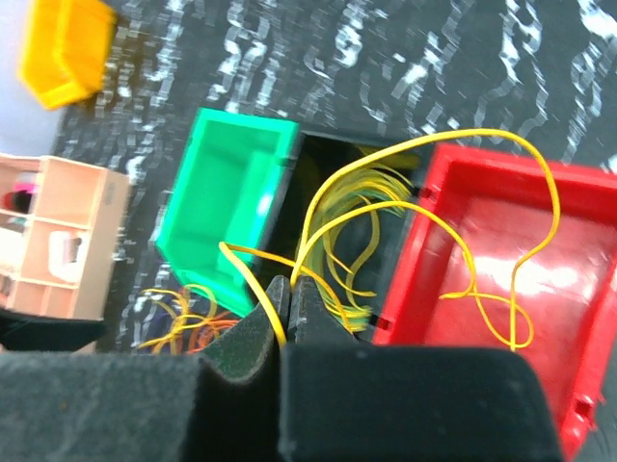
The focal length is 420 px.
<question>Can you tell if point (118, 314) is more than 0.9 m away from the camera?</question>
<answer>No.</answer>
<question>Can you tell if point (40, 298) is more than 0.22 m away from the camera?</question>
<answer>Yes.</answer>
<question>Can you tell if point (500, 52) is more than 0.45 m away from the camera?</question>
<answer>No.</answer>
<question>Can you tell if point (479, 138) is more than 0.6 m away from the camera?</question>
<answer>No.</answer>
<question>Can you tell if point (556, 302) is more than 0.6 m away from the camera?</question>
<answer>No.</answer>
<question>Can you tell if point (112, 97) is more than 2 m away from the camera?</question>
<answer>No.</answer>
